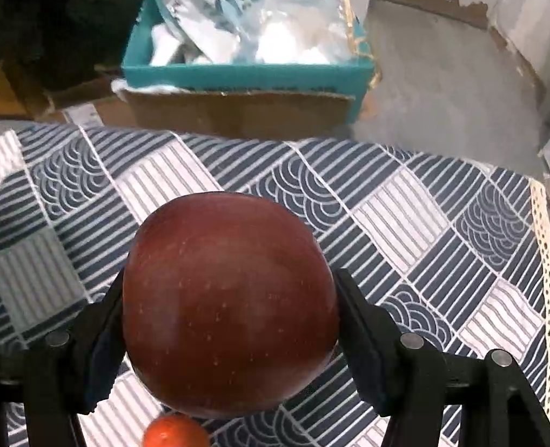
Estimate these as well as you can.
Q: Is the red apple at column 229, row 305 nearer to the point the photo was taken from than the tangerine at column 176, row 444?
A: Yes.
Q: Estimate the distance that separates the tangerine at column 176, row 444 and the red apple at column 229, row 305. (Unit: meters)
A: 0.163 meters.
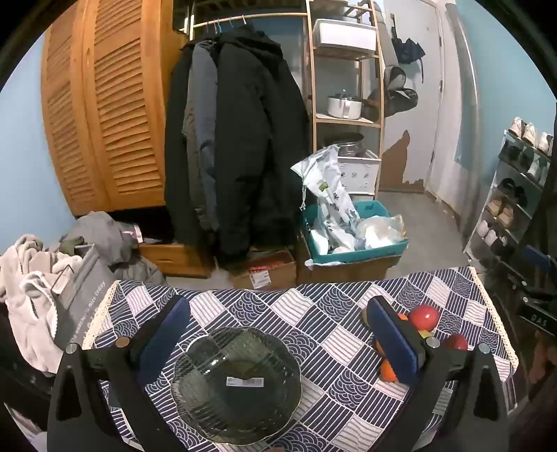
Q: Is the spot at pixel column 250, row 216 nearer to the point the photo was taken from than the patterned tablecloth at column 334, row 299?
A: No.
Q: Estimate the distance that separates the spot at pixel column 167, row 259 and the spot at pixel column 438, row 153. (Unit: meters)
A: 2.190 meters.
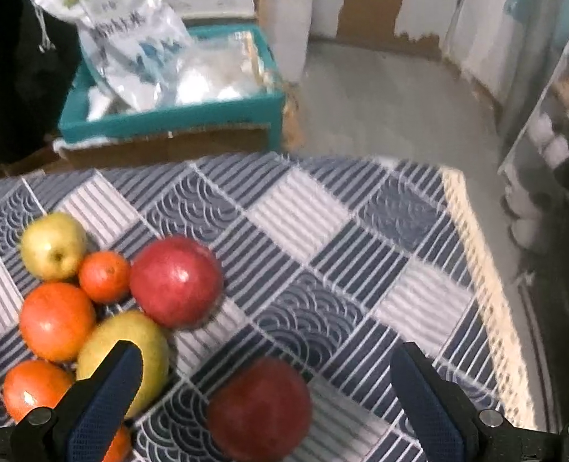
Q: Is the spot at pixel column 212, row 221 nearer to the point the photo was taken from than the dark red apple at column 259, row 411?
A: No.
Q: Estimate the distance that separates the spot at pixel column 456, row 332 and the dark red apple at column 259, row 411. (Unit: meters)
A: 0.185 meters.
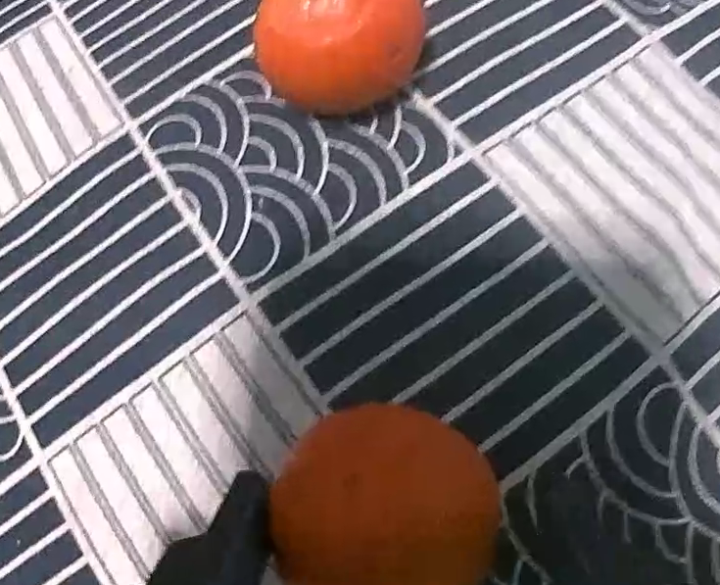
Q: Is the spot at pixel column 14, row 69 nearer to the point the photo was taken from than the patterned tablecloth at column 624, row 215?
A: No.
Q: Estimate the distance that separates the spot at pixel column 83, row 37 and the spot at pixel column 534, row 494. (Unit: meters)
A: 0.205 meters.
